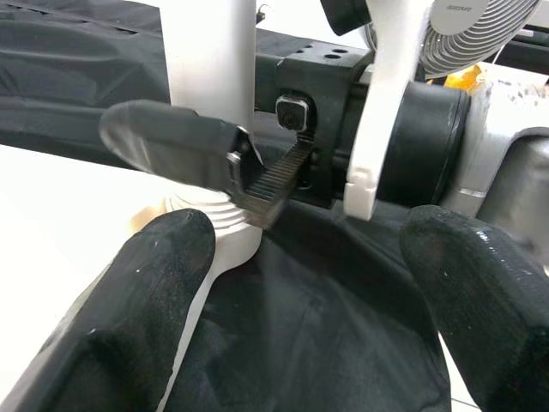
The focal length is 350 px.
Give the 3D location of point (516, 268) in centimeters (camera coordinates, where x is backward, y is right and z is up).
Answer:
(-6.2, 4.3, -1.1)

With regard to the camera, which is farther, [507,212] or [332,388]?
[332,388]

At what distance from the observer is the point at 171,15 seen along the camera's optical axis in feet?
0.358

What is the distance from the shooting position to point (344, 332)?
17.1 cm

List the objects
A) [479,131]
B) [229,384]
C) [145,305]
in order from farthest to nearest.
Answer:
[229,384] > [479,131] > [145,305]

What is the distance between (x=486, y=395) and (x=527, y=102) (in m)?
0.073

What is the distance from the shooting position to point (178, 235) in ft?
0.250

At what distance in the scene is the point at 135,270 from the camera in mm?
65

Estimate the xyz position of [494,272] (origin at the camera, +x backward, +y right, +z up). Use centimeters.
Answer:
(-6.4, 4.0, -1.2)

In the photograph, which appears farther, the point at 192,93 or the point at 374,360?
the point at 374,360

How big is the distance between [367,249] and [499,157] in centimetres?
12.0

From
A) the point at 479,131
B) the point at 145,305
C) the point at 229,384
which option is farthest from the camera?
the point at 229,384

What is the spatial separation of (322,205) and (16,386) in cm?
9.6

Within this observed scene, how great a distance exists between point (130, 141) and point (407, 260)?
3.51 inches

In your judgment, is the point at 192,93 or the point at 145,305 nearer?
the point at 145,305

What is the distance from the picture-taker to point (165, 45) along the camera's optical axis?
116 mm

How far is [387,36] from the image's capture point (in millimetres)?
89

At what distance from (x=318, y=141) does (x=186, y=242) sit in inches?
2.19

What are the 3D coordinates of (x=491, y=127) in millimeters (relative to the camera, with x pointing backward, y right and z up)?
(-90, 56, 21)

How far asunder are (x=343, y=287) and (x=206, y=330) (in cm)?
7.5

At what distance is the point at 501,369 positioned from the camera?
0.061 m

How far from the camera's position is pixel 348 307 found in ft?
0.592

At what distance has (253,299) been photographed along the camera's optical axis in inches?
7.04
